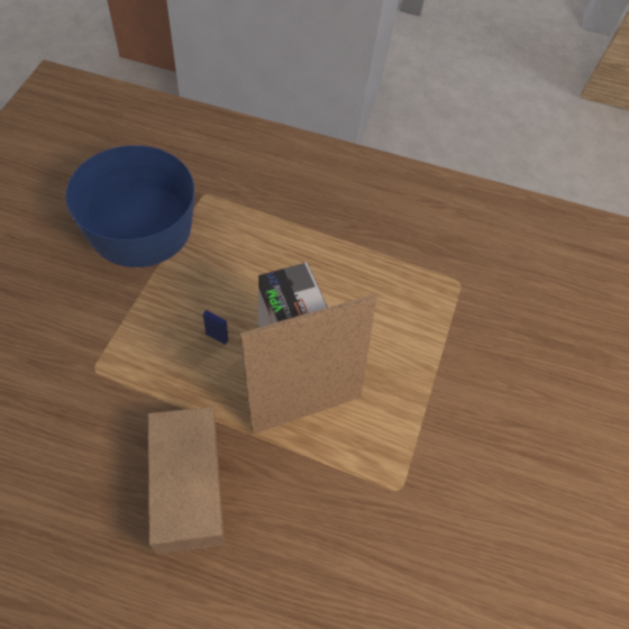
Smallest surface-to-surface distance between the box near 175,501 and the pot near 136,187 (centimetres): 24
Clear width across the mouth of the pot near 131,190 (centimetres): 17
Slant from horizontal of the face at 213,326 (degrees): 89
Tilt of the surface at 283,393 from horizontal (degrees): 80
